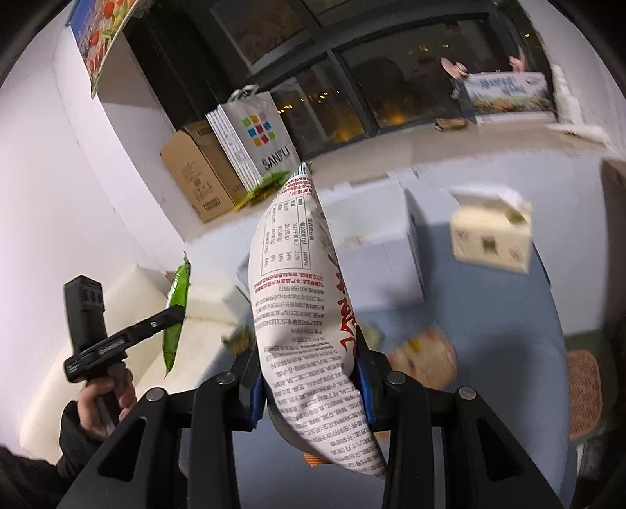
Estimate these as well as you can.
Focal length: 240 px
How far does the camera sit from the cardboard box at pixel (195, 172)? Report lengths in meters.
0.82m
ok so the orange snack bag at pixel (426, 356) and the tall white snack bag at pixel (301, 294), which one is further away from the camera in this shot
the orange snack bag
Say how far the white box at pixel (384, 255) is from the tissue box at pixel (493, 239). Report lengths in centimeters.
17cm
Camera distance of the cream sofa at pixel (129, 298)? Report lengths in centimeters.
104cm
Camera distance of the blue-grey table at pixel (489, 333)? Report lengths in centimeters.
23cm
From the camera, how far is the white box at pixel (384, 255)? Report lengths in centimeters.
29cm
